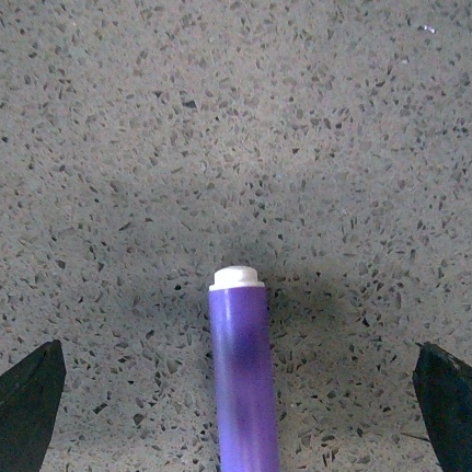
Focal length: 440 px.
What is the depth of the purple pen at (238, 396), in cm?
11.6
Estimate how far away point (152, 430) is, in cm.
12.3
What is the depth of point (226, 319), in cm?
11.6
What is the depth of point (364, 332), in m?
0.128
